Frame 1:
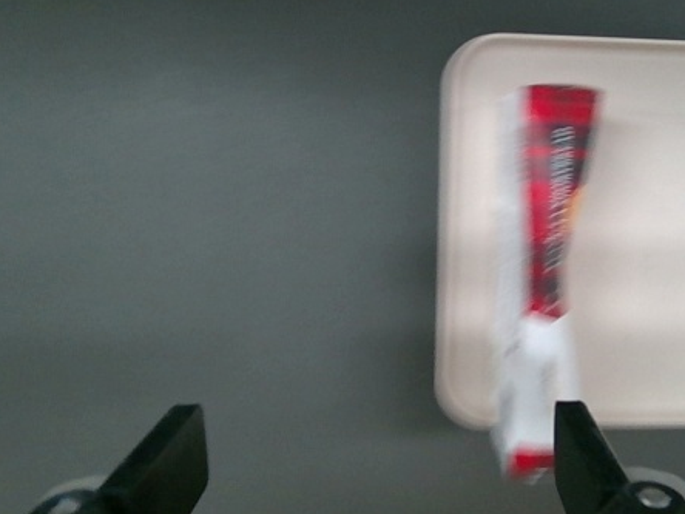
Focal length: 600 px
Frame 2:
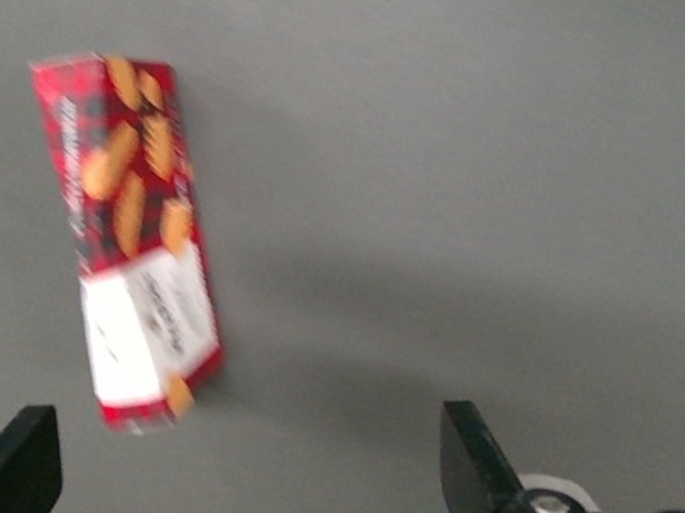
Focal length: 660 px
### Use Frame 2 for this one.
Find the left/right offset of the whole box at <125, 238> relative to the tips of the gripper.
The lateral move that lines the hand up with the whole box at <125, 238> is 8.5 cm left.

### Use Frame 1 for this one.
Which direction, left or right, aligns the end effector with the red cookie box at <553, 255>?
For alignment with the red cookie box at <553, 255>, the direction of travel is right.

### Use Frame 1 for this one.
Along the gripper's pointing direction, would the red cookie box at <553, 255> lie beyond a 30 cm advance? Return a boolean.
false

